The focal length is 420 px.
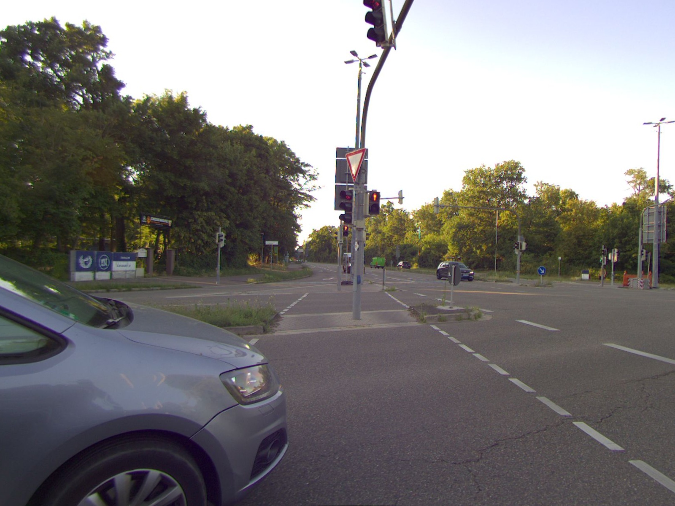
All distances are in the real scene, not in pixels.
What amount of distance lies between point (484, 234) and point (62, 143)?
6131cm

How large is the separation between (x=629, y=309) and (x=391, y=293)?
825 centimetres

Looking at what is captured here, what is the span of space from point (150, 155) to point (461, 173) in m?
58.0

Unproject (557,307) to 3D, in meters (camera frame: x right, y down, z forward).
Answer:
(6.97, 1.66, 12.78)

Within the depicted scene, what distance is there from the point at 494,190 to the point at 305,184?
3257 cm

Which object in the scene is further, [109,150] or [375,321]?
[109,150]

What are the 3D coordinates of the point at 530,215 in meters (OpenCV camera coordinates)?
(33.74, -6.30, 70.90)

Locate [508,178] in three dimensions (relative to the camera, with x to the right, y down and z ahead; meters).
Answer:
(31.96, -13.25, 75.98)

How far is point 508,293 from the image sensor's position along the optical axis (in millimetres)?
17953

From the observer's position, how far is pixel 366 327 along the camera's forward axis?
8.57 meters

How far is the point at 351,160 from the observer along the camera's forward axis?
10.0 m

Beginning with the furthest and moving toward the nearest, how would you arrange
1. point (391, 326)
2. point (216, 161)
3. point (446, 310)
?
point (216, 161) → point (446, 310) → point (391, 326)

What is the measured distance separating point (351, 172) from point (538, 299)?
32.7 feet

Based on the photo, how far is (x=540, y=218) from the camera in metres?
71.7

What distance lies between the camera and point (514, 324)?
9280 mm

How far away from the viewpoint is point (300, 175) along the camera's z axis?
65.4 meters

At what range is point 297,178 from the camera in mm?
63689

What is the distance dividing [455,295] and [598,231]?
4892 centimetres

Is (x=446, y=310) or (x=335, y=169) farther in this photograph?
(x=335, y=169)

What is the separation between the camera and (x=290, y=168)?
65.2 meters

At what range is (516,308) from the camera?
487 inches

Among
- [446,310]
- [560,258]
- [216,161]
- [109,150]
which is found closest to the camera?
[446,310]

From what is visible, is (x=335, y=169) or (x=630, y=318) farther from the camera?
(x=335, y=169)
